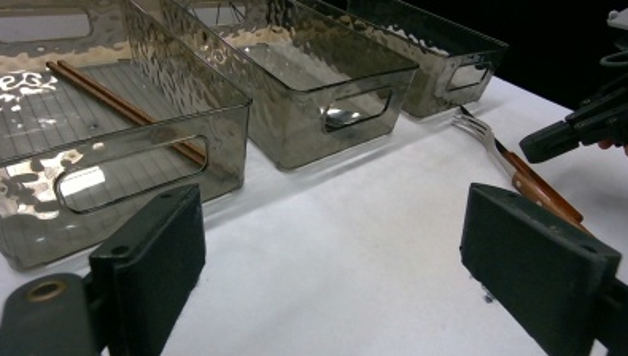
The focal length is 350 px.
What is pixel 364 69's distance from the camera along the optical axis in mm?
380

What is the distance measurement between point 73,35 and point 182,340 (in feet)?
1.127

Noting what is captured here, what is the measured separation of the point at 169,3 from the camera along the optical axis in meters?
0.358

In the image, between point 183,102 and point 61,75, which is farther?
point 61,75

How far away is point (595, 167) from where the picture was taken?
1.300ft

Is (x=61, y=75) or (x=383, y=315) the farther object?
(x=61, y=75)

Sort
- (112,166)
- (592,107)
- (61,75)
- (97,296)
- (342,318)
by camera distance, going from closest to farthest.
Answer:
1. (97,296)
2. (342,318)
3. (112,166)
4. (592,107)
5. (61,75)

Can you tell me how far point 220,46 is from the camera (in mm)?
302

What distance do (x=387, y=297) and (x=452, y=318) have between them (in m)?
0.042

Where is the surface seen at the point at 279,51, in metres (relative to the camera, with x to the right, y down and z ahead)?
(-0.050, -0.181, 0.493)

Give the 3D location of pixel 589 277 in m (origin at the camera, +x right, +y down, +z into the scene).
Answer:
(0.049, 0.018, 0.062)

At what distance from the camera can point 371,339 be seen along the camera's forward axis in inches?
7.71

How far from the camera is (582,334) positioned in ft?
0.214

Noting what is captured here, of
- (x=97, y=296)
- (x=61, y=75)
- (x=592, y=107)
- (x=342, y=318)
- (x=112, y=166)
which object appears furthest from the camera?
(x=61, y=75)

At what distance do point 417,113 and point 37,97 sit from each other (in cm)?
38.7

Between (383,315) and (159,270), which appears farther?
(383,315)

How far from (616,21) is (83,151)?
388mm

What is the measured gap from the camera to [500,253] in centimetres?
8.1

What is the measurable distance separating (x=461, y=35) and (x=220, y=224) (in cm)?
42.2

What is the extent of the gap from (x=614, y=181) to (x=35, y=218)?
20.32 inches

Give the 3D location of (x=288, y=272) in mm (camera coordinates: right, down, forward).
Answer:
(-16, 60, 220)

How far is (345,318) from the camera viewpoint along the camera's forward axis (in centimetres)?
20.3

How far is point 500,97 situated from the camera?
19.97 inches
